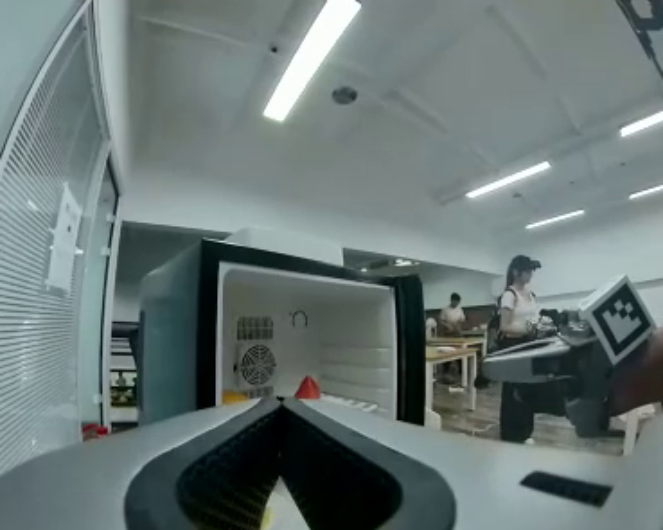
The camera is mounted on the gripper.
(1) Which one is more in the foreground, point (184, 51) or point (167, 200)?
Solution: Point (184, 51)
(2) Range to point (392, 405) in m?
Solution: 0.51 meters
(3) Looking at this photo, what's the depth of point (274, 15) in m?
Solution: 1.78 meters
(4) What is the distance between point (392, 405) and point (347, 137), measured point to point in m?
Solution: 3.54 meters
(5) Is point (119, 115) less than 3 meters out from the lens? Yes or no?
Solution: Yes
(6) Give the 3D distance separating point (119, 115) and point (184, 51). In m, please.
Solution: 0.94 meters
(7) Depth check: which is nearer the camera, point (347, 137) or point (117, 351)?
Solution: Point (117, 351)
